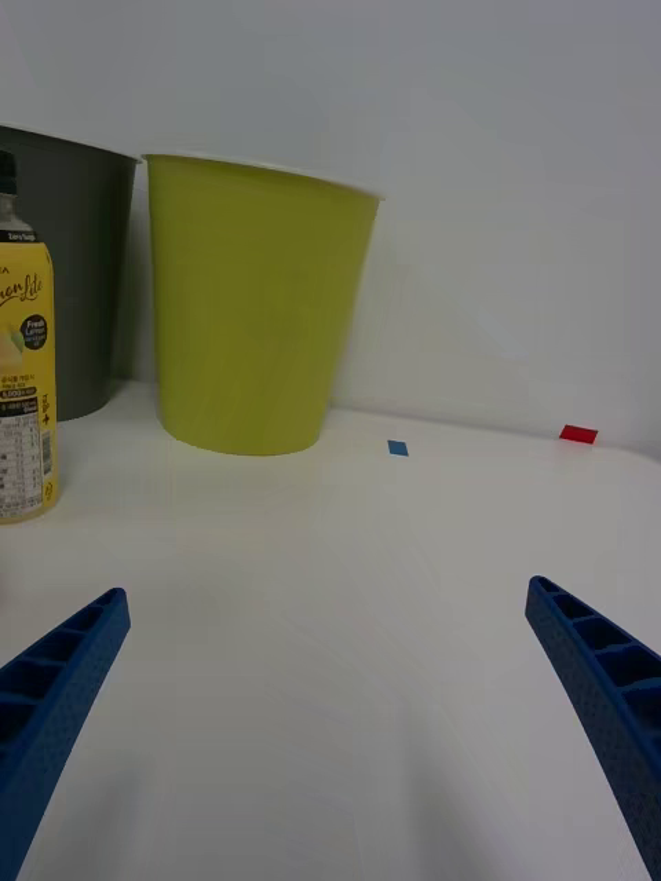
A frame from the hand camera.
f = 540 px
Input: Check whether the width of the light green bin @ (255, 298) is under 9 centimeters.
Output: no
Input: Range to the gray bin @ (81, 207)?
Output: 41 centimeters
